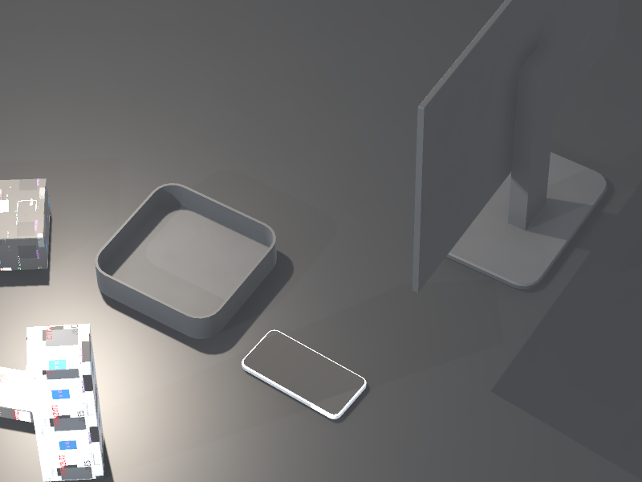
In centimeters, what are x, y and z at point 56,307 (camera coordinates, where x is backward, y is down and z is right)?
(-308.8, 8.1, -32.5)

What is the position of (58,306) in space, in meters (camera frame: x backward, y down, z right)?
(-3.089, 0.080, -0.323)

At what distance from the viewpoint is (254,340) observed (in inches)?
120.13

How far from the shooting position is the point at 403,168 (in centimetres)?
323.5

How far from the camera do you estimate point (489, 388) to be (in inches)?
118.11

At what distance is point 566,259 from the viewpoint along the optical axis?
313.2 centimetres

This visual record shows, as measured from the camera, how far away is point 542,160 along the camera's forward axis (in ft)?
10.156

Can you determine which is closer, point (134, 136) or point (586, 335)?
point (586, 335)

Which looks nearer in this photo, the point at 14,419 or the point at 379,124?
the point at 14,419

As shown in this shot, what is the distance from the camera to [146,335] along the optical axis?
305.8cm

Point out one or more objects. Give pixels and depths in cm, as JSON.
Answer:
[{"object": "phone", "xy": [304, 374], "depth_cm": 300.5}, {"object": "monitor", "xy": [503, 145], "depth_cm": 302.3}]

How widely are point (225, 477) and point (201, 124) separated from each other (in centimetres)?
56.8

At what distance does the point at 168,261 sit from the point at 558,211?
19.49 inches

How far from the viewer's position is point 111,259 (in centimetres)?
313.0

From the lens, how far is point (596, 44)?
10.466 feet

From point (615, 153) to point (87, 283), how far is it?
704 millimetres

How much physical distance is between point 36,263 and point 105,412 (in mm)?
243
